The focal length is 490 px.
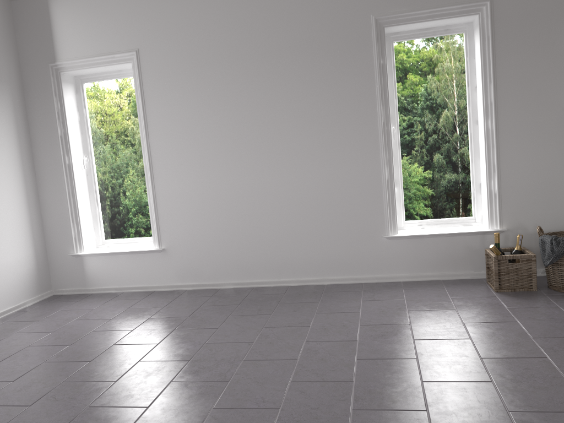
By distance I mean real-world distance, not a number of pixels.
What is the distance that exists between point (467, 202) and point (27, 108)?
3914 mm

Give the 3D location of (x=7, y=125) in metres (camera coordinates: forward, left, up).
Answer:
(4.13, 2.32, 0.73)

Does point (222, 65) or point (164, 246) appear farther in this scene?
point (164, 246)

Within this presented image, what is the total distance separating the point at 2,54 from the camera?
13.5 feet

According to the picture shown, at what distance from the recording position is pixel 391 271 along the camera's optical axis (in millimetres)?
3936

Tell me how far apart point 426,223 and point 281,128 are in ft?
4.74

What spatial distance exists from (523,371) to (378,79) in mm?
2360

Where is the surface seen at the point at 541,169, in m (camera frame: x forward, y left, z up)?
(3.64, -1.93, 0.31)

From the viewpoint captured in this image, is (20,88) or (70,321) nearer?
(70,321)

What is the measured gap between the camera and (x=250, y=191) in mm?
4078

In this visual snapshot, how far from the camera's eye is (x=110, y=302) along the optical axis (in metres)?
4.08

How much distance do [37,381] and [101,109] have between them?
269cm

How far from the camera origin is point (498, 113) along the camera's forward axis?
12.0 feet

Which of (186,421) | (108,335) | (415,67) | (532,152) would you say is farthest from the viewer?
(415,67)

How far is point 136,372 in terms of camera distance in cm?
260

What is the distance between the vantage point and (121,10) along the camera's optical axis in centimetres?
410

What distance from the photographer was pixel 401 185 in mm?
4089

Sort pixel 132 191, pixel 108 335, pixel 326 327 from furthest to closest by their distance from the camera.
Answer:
pixel 132 191 > pixel 108 335 > pixel 326 327

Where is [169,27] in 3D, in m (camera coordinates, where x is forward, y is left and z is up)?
(4.04, 0.93, 1.52)

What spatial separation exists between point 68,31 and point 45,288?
2.30 meters

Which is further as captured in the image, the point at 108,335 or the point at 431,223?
the point at 431,223

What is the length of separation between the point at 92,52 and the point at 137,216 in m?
1.49

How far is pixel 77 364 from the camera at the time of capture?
9.14 ft
